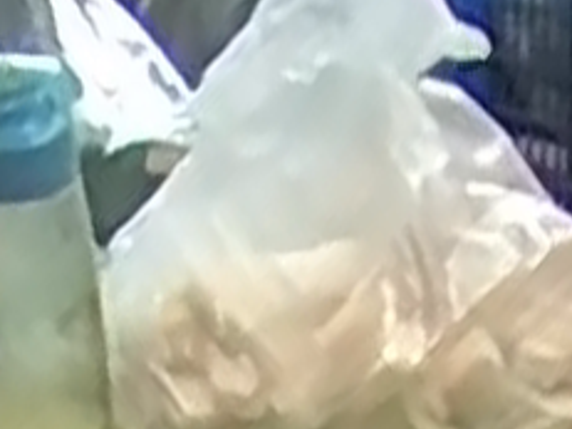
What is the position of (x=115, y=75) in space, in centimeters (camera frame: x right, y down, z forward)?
(-10.5, -8.5, 118.8)

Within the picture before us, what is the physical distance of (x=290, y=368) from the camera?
858 mm

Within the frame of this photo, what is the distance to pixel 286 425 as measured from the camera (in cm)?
85.7

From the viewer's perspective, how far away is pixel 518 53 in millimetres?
1832

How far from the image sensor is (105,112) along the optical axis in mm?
1161

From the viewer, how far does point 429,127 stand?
3.261ft

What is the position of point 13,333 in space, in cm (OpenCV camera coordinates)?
(-11.7, 5.1, 82.3)

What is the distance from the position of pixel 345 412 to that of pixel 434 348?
0.050m

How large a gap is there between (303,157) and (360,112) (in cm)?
3.6

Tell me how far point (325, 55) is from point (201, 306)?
14.2 centimetres

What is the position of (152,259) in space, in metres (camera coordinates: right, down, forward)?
(-0.063, 0.021, 0.908)

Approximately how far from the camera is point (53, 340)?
32.63 inches

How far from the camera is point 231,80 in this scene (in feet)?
3.078

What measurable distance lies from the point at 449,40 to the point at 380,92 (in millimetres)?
49

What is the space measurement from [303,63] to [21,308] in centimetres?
19.2

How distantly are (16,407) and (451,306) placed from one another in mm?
198

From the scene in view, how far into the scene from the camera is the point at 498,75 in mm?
1864

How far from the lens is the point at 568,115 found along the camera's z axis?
5.963ft
